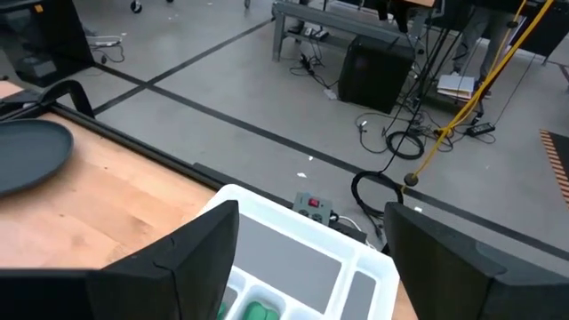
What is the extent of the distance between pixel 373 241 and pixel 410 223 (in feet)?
4.99

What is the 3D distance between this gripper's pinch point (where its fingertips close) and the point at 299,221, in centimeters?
37.0

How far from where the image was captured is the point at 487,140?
7.676 ft

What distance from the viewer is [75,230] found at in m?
0.45

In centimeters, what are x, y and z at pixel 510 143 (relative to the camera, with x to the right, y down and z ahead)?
(184.4, -14.7, 233.9)

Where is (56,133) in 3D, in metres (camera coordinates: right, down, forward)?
(-0.453, -0.055, 0.562)

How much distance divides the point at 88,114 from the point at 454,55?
3.25 metres

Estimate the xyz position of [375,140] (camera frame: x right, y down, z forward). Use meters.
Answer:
(0.666, -0.160, 2.137)

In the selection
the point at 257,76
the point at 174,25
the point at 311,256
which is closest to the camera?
the point at 311,256

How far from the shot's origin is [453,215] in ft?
5.58

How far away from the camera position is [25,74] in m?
2.14

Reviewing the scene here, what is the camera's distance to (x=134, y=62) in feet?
8.31

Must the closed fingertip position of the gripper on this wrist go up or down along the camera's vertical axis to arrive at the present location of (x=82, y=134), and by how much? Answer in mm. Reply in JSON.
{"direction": "up", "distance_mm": 75}

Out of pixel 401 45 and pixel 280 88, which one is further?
pixel 280 88

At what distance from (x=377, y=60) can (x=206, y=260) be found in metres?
2.35

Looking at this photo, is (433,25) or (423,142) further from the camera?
(433,25)

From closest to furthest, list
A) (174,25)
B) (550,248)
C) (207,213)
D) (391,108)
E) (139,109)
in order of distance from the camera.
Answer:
(207,213), (550,248), (139,109), (391,108), (174,25)

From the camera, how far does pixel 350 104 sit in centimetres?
246.0

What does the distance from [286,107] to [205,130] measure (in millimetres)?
681

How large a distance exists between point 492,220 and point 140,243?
195.4cm

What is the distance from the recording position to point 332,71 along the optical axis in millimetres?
2811

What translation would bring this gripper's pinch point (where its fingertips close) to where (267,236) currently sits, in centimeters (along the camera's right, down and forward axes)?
(-4.2, 10.6, 36.6)

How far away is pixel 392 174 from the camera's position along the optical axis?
189.4 centimetres

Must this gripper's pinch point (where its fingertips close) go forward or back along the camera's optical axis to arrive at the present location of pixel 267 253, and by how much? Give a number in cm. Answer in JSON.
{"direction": "forward", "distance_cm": 34.4}

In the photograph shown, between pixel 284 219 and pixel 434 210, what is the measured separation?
5.034 ft

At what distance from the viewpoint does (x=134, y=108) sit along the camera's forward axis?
2.06 metres

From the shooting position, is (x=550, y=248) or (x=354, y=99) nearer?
(x=550, y=248)
